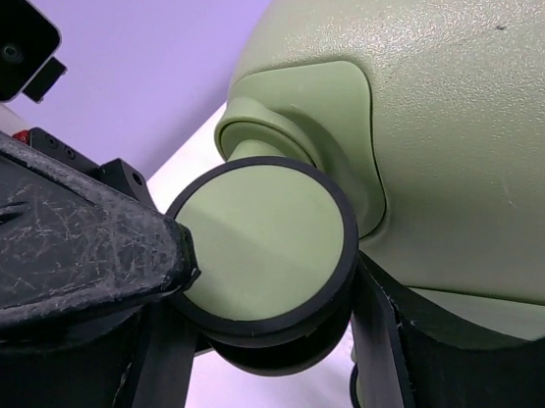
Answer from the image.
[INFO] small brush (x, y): Not in this picture.
[INFO] range to the wheel at [263, 249]: 102 mm.
